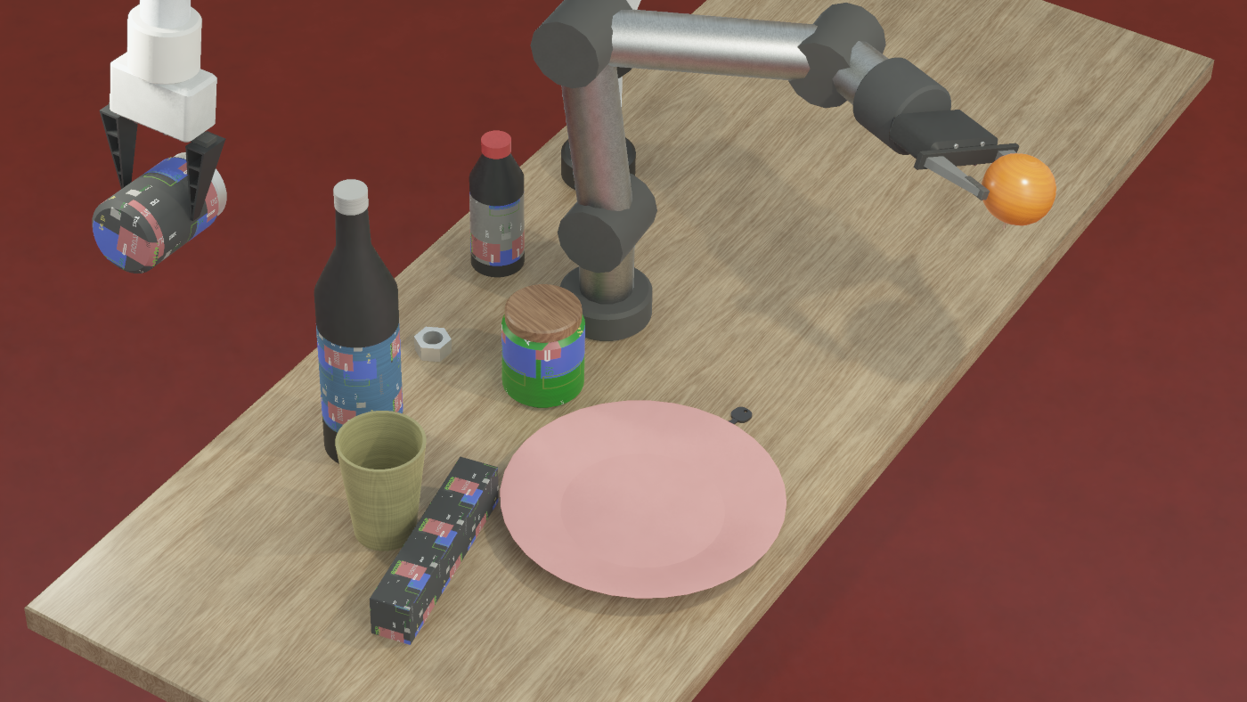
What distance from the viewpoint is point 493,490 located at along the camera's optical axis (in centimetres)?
256.1

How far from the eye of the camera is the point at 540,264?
112.43 inches

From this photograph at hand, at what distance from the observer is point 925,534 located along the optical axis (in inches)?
137.12

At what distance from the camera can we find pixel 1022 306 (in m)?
3.83

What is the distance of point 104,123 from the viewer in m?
2.69

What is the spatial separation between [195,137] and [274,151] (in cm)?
142.4

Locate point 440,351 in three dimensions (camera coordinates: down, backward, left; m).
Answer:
(0.000, -2.728, 0.180)

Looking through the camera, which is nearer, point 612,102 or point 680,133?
point 612,102

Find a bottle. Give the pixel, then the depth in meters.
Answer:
(356, 322), 2.499 meters

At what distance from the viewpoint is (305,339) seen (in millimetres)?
3743

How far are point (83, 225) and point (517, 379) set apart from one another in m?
1.43

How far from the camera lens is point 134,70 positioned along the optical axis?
2.61 metres

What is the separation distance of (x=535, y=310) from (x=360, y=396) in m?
0.20

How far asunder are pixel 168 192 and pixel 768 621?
1025 mm

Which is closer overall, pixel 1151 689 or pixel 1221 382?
pixel 1151 689

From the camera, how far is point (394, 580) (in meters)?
2.44

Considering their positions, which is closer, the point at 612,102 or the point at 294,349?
the point at 612,102

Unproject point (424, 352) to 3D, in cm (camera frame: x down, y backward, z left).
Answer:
(0.1, -272.9, 19.5)
